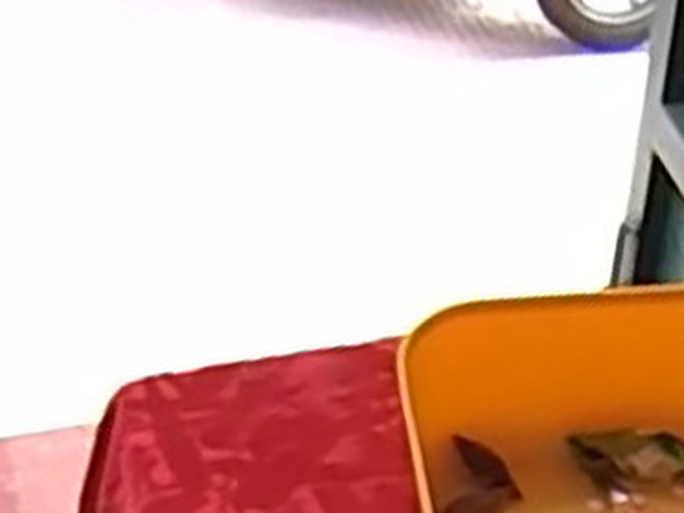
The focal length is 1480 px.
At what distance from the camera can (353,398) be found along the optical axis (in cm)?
52.0

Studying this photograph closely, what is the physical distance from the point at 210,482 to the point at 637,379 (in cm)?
14.5

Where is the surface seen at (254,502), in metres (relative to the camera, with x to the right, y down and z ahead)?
(-0.028, 0.079, 0.477)

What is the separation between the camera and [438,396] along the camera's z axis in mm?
476

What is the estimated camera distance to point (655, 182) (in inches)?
58.56

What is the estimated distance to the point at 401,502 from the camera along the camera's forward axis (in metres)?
0.481

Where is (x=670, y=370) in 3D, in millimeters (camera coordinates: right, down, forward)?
(109, 38, 484)

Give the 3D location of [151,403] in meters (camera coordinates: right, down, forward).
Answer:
(-0.066, 0.052, 0.522)

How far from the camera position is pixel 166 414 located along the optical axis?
513 mm

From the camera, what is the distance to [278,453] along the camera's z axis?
0.497 metres

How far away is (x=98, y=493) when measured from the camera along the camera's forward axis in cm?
52.5

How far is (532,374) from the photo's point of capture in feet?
1.573

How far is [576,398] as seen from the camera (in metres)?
0.485
